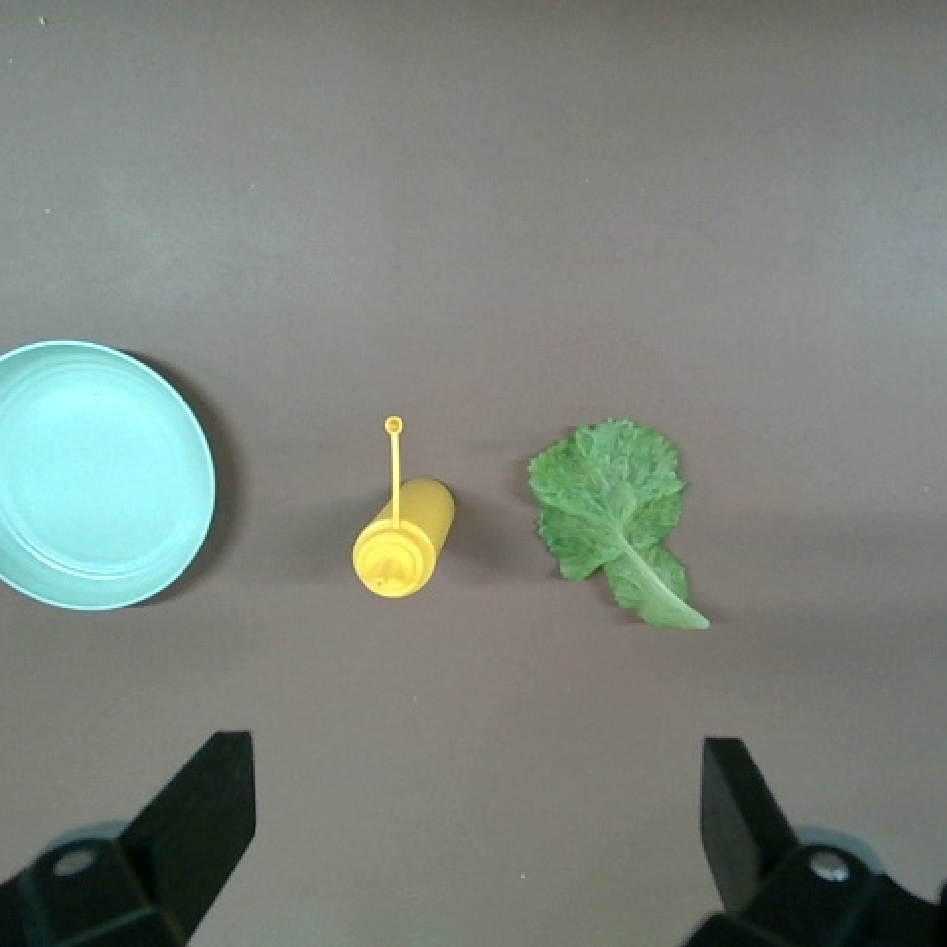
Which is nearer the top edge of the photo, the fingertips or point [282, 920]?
the fingertips
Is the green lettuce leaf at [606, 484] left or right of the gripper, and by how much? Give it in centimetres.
6.6 centimetres to the right
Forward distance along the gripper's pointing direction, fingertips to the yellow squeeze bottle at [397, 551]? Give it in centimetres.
roughly 26.5 centimetres
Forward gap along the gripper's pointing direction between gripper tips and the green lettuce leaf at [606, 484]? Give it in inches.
roughly 15.7 inches
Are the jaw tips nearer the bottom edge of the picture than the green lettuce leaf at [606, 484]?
yes
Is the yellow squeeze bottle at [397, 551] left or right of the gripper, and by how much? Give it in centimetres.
6.4 centimetres to the left
